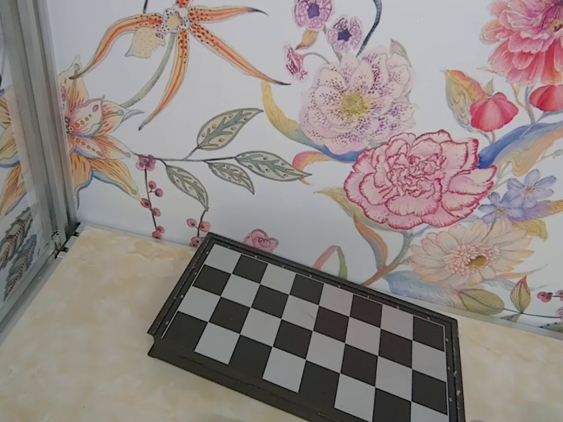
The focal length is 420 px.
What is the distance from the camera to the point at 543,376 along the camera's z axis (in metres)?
0.521

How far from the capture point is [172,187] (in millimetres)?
542

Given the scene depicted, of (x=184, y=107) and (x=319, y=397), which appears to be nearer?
(x=319, y=397)

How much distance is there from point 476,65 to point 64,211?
511 millimetres

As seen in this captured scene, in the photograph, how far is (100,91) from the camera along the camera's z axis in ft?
1.559

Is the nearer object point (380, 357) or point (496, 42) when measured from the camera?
point (496, 42)

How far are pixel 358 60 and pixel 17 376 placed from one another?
44.2 cm

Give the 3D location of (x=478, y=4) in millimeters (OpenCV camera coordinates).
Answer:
(175, -174, 393)

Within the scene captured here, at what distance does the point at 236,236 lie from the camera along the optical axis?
576mm

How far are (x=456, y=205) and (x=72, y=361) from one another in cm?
45.1

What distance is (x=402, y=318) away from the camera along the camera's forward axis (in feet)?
1.627

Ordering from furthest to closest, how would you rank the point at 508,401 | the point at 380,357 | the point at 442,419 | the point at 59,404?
1. the point at 508,401
2. the point at 380,357
3. the point at 442,419
4. the point at 59,404

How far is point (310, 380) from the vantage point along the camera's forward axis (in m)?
0.414

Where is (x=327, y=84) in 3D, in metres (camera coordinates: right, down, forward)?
(0.046, -0.123, 0.446)

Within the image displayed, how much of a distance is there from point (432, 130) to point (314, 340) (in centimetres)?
24.3

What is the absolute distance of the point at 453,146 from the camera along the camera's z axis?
47.2 centimetres

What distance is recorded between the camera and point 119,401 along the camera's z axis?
0.398 meters

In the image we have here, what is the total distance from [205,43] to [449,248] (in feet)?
1.224

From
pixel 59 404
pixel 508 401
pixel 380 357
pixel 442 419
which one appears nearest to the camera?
pixel 59 404

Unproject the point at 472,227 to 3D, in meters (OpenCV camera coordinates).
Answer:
(0.228, 0.018, 0.528)

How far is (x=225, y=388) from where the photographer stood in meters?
0.428

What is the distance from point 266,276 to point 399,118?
222mm
